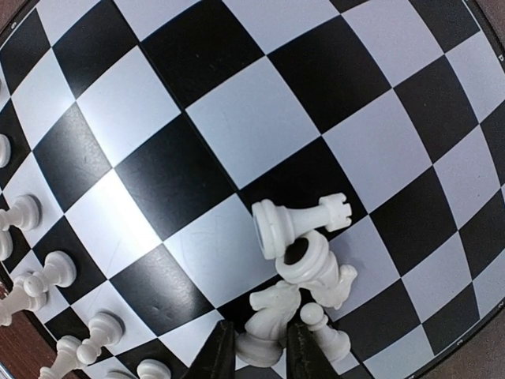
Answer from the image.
Query: What's the spacing between the jaw tips and the white pawn at (334,343)? Reply in plain English.
Result: I estimate 1.1 inches.
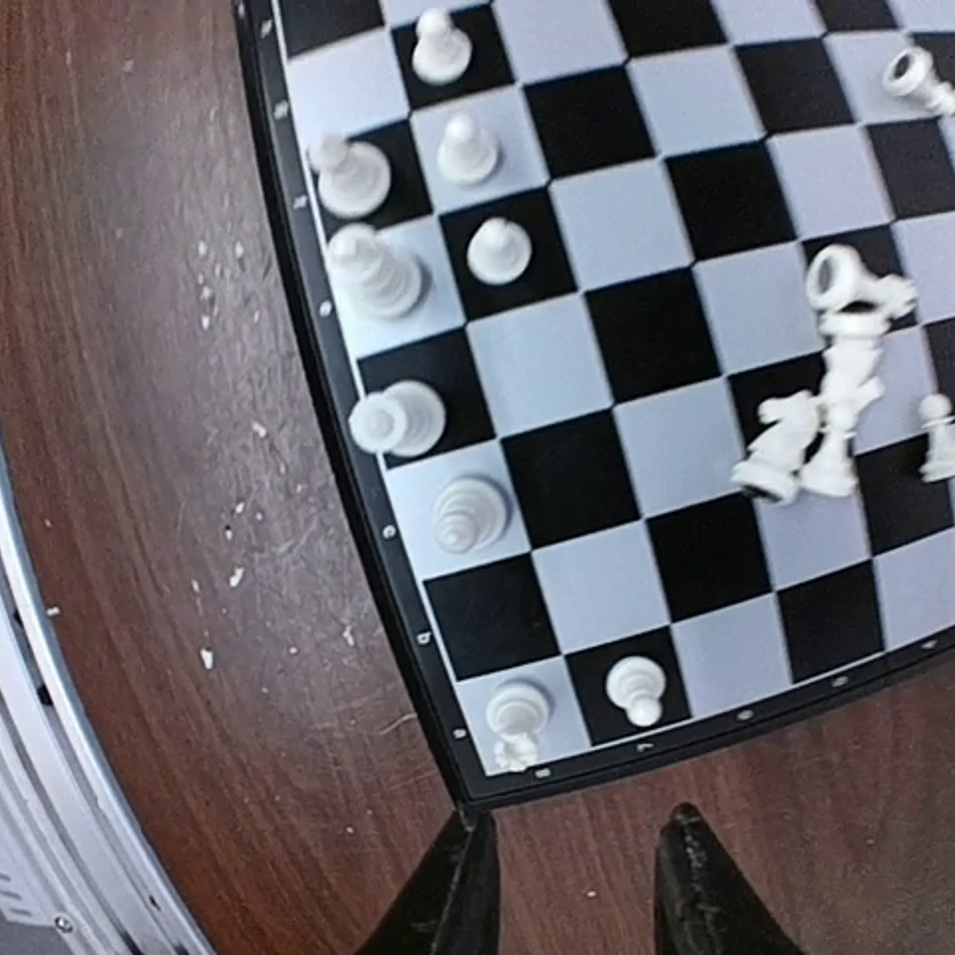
Query: What's the spacing between the jaw tips and the white pawn at (442,50)? Reply in plain English.
Result: I estimate 7.3 inches.
